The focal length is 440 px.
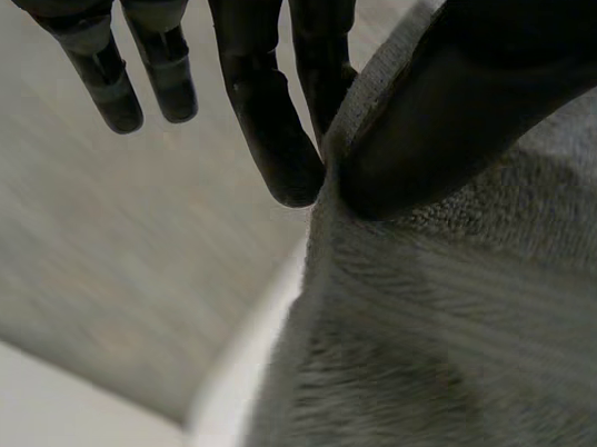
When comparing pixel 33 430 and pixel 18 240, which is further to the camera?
pixel 18 240

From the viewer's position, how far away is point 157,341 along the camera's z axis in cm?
54.6

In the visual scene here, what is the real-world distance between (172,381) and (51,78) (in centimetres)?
38.5

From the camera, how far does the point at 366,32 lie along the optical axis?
22.69 inches

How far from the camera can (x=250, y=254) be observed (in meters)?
0.566

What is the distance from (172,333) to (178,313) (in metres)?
0.027

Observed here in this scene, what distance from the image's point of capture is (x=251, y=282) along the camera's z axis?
570mm

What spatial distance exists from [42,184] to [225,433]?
355mm

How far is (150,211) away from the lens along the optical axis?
527 mm

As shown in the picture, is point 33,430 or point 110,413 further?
point 110,413

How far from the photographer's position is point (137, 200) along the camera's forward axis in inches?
20.53

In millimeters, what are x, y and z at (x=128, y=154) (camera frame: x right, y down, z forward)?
(-198, -81, 513)

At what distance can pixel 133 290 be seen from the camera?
532mm

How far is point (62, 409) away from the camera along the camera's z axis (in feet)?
1.472

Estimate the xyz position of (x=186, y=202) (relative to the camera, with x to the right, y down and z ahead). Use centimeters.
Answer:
(-13.7, -2.5, 53.7)

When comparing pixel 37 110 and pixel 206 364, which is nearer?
pixel 37 110

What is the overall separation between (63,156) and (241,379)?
0.344m

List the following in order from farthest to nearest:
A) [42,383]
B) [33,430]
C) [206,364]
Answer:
1. [206,364]
2. [42,383]
3. [33,430]

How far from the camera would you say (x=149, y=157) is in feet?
1.707

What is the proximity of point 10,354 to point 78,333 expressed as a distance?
0.070 m

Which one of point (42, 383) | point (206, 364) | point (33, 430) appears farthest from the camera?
point (206, 364)

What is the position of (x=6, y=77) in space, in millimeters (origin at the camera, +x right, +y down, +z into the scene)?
(-311, -155, 473)

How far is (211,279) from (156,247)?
7.9 centimetres
